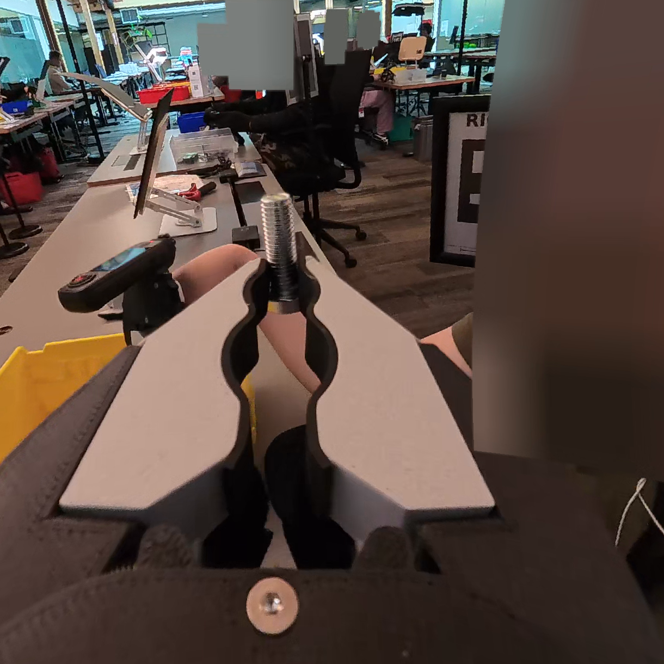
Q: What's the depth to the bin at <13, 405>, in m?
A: 0.50m.
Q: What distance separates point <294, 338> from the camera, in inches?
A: 19in.
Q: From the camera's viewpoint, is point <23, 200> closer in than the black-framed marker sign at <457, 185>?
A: No.
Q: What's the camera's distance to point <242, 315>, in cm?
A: 10cm.
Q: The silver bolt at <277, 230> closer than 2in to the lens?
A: No.
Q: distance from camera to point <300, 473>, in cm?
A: 47cm.
